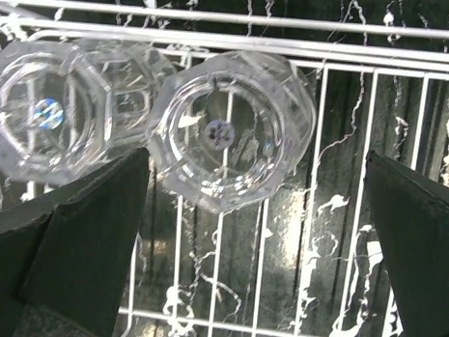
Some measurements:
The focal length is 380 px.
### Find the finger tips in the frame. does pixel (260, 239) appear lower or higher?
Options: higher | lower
lower

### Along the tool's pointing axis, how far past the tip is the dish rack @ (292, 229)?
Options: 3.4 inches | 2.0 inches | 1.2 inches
1.2 inches

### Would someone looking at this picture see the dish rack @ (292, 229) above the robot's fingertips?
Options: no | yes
no

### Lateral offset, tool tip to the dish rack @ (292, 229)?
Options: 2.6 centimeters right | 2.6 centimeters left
2.6 centimeters right

